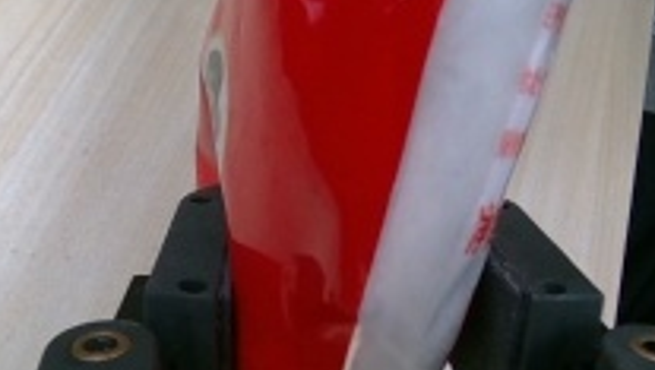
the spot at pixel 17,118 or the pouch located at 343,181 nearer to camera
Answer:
The pouch located at 343,181.
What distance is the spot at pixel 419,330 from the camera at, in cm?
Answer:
7.5 cm or so.
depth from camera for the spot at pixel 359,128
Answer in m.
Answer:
The spot at pixel 359,128 sits about 0.068 m away.
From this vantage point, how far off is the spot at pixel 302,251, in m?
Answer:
It's about 0.073 m away.
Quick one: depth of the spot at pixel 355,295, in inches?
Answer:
It's 2.8 in away.
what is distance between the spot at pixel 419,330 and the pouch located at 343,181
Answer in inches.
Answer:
About 0.8 in.
